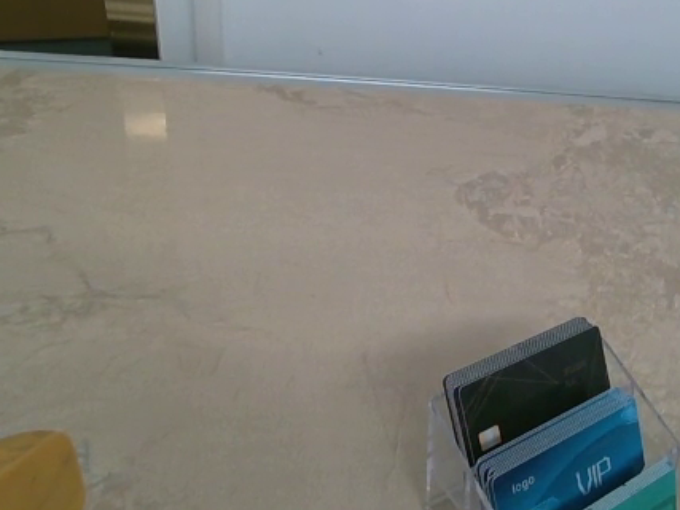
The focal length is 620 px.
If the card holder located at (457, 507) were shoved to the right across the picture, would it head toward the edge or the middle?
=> The edge.
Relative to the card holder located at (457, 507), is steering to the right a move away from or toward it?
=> Toward.
